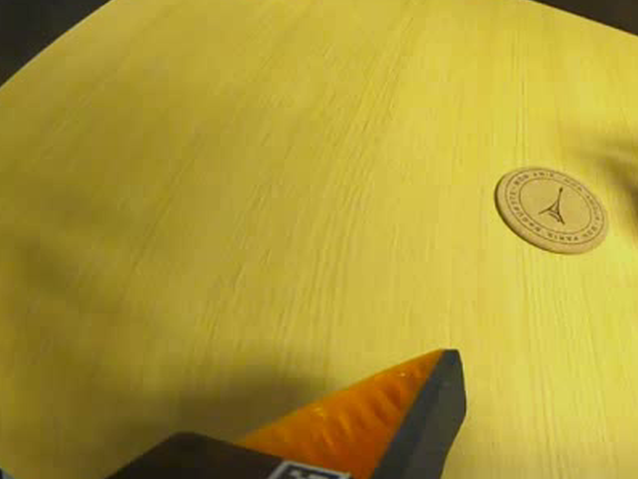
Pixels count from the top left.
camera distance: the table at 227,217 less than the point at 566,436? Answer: no
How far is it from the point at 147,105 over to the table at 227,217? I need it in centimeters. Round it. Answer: approx 13 cm
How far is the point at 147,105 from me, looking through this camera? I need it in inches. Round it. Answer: The depth is 15 in.
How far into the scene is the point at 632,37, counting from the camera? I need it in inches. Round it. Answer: About 22 in from the camera.
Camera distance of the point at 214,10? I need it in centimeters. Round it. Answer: I'd say 47 cm.
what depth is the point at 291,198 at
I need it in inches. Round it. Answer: Roughly 13 in.
